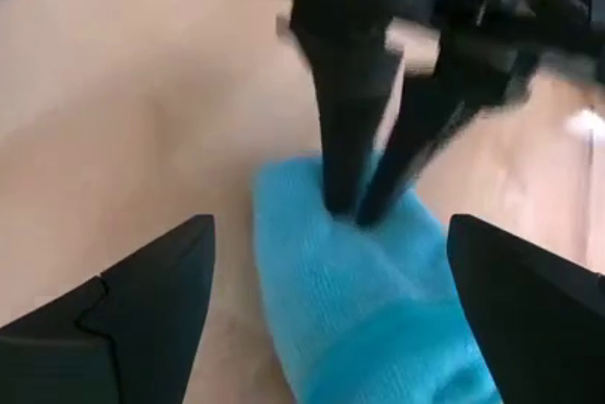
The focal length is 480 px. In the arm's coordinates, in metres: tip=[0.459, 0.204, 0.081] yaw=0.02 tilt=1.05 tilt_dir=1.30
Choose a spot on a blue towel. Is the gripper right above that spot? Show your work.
Blue towel: pixel (375, 346)
Spot straight below the gripper: (208, 331)
Error right in the image ≈ 0.041 m
Error up in the image ≈ -0.011 m
Image right, in the arm's axes = (cos(yaw), sin(yaw)) = (cos(0.02), sin(0.02)) = (1.000, 0.020)
Image up, in the arm's axes = (-sin(yaw), cos(yaw)) = (-0.020, 1.000)
Move = error right · image right + error up · image up = 0.041 · (1.000, 0.020) + (-0.011) · (-0.020, 1.000) = (0.041, -0.010) m
New position = tip + move = (0.459, 0.204) + (0.041, -0.010) = (0.500, 0.194) m
Length of the move = √(0.041² + (-0.010)²) = 0.042 m
Lined up (within 0.02 m)? 0.042 ≥ 0.02, so no
